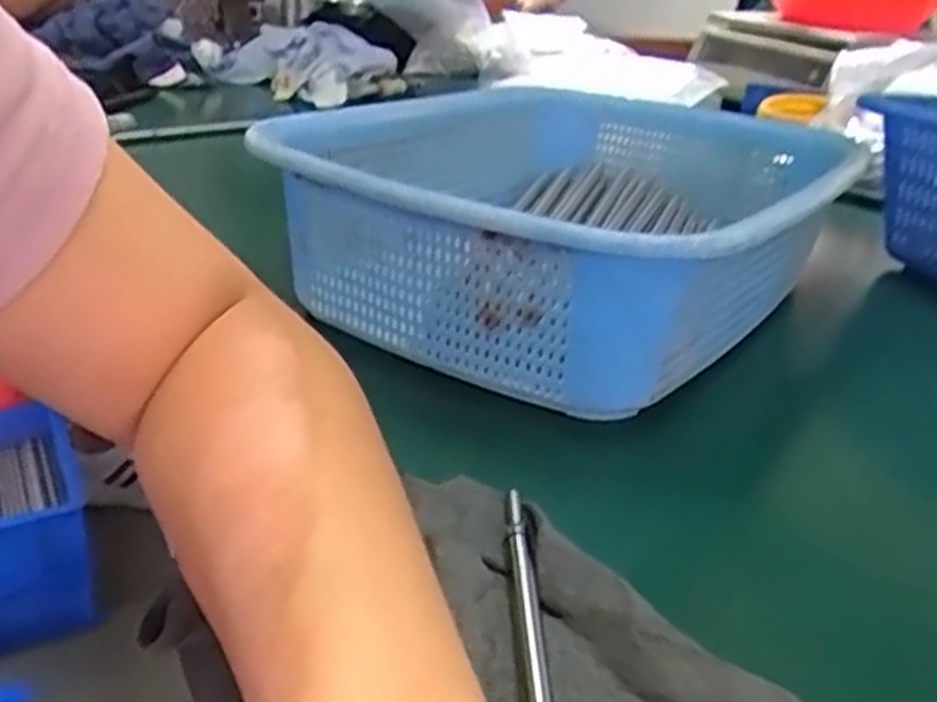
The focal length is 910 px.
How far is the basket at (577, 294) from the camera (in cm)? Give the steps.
Opposite edges: (245, 138), (828, 212)
Actual span ≈ 32.2 cm
Span in pixels = √((828 - 245)² + (212 - 138)²) = 588 px
Distance from the camera = focal length × actual span / span in pixels = 910 × 32.2 / 588 = 49.8 cm
